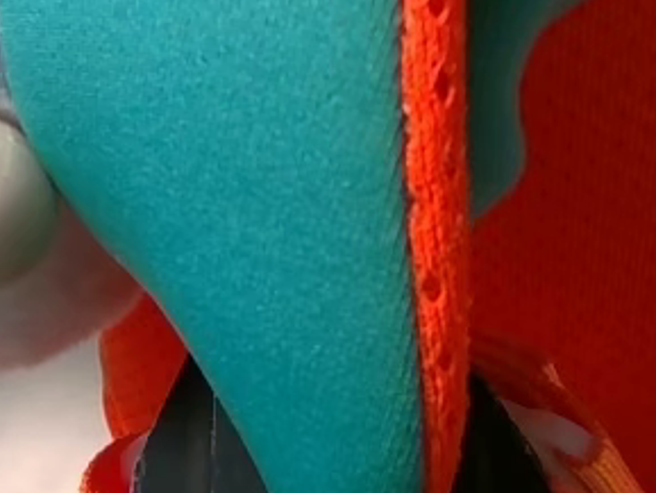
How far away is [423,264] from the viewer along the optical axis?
7.0cm

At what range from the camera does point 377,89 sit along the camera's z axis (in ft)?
0.221

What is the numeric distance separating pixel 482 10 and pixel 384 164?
14 millimetres

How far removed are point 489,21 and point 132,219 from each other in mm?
35

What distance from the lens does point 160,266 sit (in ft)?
0.261

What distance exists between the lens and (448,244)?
7.0 centimetres

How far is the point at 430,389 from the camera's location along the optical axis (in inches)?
2.86

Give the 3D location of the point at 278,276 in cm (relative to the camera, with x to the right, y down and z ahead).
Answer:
(-0.4, 0.2, 7.4)

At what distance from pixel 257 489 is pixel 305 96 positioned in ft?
0.123

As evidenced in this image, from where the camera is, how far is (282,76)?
0.070 m

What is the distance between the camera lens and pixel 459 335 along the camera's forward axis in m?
0.073

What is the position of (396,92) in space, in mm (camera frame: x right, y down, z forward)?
(5, -12, 67)

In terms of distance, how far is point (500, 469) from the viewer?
8.8cm

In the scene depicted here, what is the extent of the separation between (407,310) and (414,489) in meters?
0.016

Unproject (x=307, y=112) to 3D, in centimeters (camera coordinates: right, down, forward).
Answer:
(-0.2, -1.0, 7.0)

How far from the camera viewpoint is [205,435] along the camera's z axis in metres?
0.090
